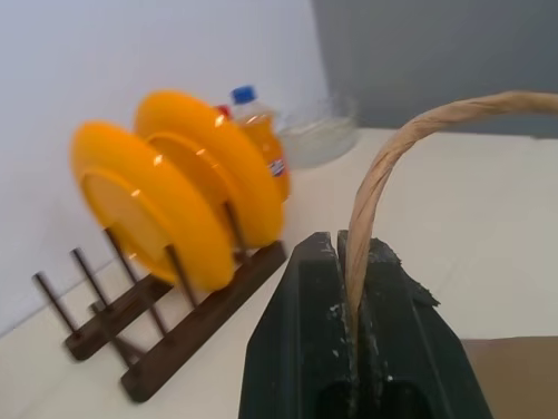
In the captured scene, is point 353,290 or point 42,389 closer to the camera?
point 353,290

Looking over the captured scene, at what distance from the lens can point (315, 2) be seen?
77.0 cm

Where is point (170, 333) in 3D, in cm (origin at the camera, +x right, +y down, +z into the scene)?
(-9.3, 10.7, 38.3)

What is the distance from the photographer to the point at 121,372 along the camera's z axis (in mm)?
391

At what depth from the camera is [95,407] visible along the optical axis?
1.197 feet

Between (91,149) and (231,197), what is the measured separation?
0.121 m

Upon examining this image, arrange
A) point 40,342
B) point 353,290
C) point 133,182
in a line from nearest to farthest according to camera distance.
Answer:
point 353,290 → point 133,182 → point 40,342

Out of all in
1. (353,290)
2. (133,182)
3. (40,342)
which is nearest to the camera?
(353,290)

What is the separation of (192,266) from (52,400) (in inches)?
6.62

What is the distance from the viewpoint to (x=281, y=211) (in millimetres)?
405

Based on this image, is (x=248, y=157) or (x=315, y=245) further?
(x=248, y=157)

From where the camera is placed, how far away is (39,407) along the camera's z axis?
1.252 feet

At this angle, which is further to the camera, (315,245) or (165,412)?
(165,412)

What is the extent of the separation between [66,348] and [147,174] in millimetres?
211

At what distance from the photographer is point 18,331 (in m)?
0.491

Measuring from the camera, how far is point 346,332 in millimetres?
62

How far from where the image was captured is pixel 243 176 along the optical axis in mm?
377

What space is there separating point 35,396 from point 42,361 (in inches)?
1.76

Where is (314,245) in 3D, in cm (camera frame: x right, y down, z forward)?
(0.7, 0.7, 8.1)

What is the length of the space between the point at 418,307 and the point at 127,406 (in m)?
0.354

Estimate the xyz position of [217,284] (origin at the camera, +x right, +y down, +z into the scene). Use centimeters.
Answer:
(-5.4, 6.7, 39.6)

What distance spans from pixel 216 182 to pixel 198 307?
11.6 centimetres

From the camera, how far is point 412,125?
74 mm
